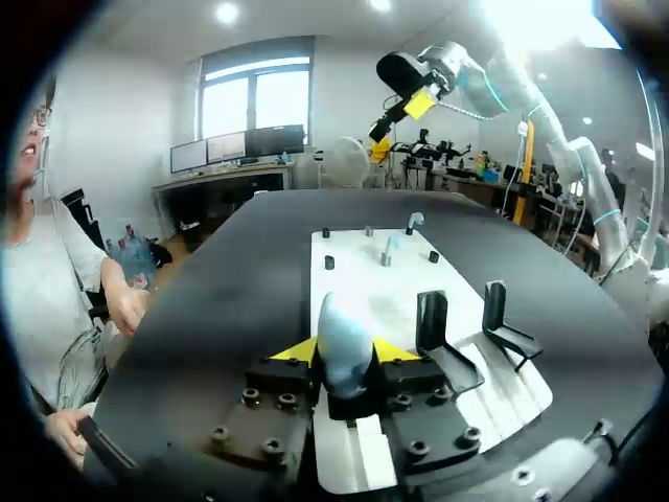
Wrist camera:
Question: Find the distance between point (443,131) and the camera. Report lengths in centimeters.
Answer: 232.8 centimeters

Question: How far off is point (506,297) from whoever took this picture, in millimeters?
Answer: 186 millimeters

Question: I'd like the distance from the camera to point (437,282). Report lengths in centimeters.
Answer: 20.5 centimeters

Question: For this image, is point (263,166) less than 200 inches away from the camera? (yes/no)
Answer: yes

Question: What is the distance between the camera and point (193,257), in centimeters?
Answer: 26.0 centimeters

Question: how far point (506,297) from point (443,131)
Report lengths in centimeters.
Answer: 294.1 centimeters

